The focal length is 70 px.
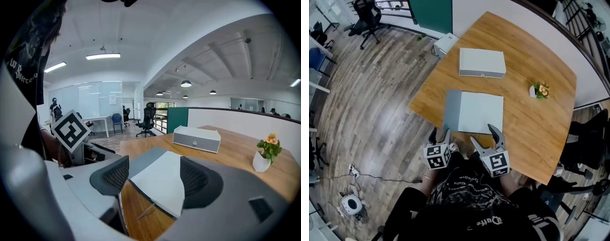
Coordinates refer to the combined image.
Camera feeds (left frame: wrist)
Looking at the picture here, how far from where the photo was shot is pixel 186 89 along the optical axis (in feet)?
17.457

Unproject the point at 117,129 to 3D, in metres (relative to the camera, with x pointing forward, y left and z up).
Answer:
(3.313, 1.703, -0.359)

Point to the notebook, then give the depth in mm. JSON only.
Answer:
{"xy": [162, 181], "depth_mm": 167}

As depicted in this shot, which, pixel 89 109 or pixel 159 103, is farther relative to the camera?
pixel 159 103

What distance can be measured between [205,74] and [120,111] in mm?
5439

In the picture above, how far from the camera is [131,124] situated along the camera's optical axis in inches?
176.71

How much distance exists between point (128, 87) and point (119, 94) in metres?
0.942

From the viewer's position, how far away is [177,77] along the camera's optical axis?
4081 mm

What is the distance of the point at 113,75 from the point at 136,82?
46.22 inches

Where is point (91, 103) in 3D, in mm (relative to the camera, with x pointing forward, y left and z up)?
(2720, 2879, 884)

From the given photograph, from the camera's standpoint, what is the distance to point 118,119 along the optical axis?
3096 mm

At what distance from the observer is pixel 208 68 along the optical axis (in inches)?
104.96

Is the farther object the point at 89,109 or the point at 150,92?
the point at 150,92

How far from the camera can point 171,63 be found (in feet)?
4.885

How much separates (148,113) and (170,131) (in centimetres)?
91.3

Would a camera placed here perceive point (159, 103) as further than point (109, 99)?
Yes

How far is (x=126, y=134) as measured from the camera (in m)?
2.808

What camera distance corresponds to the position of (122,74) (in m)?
2.922
